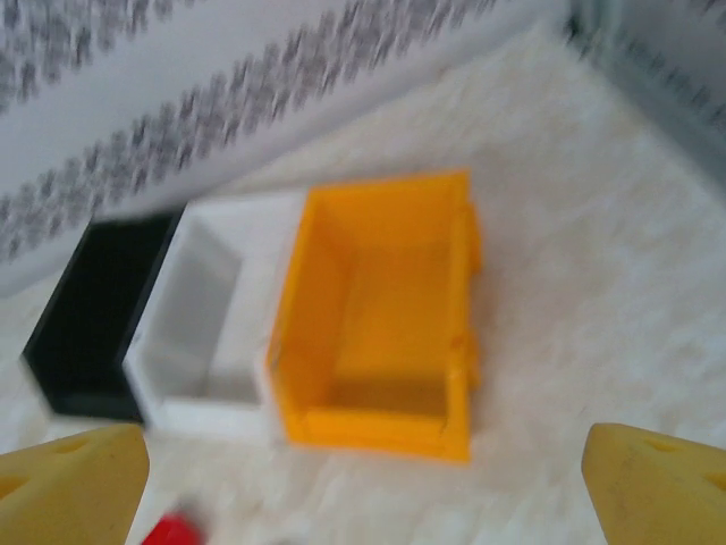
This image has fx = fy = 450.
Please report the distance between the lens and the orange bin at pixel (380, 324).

350mm

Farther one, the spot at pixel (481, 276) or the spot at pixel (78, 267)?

the spot at pixel (78, 267)

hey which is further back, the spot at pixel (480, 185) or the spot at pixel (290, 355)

the spot at pixel (480, 185)

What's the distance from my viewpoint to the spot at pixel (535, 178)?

367mm

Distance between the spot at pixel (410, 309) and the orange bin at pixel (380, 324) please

26mm

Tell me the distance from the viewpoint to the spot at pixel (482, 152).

401mm

